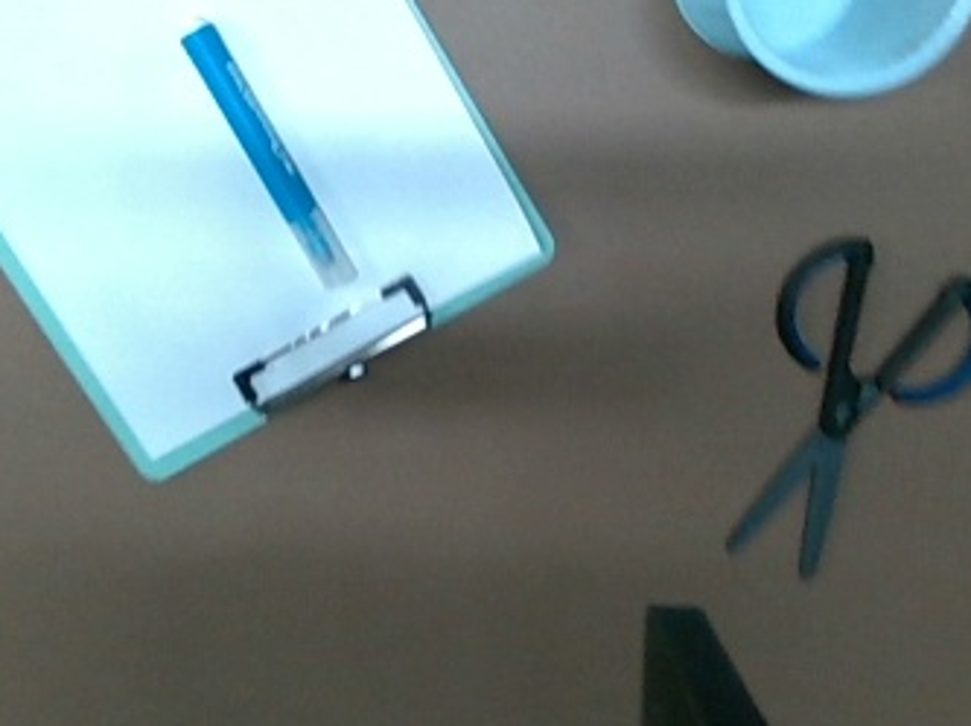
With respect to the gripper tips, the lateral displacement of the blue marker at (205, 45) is seven centimetres to the left.
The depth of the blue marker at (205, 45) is forty-eight centimetres.
